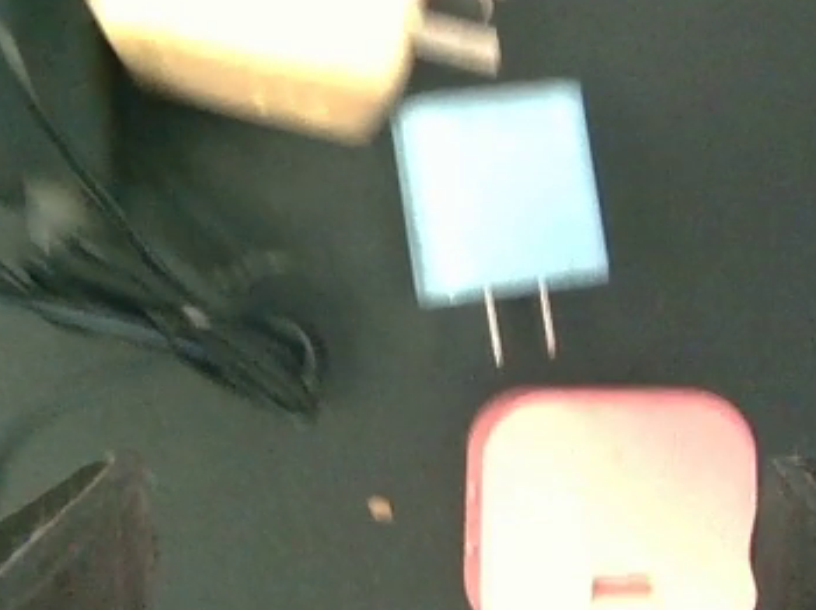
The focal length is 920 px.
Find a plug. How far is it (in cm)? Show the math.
Position in the image: (495, 159)
Endpoints: (410, 236), (596, 209)
Size in the image = sqrt((596 - 410)^2 + (236 - 209)^2) = 188 px
Real size ≈ 4.2 cm
Depth = focal length * real size / size in the image = 920 * 4.2 / 188 = 20.6 cm
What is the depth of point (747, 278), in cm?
23.5
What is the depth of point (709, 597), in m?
0.202
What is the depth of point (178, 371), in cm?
20.5
